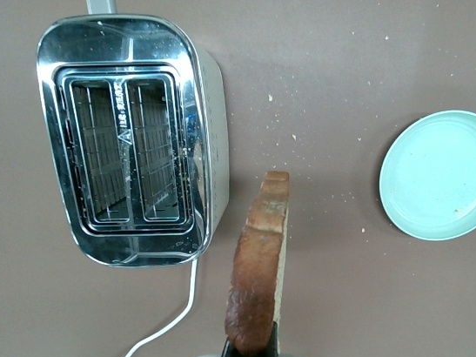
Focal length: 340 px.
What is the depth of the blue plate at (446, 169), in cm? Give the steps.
Physical size ≈ 19.9 cm
Edge pixels: (445, 111), (445, 239)
Size in the image = 239 − 111 = 128 px
Distance = focal length × physical size ÷ size in the image = 340 × 19.9 ÷ 128 = 52.9 cm
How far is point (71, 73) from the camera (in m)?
0.306
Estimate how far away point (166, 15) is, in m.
0.456
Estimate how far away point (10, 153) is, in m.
0.505
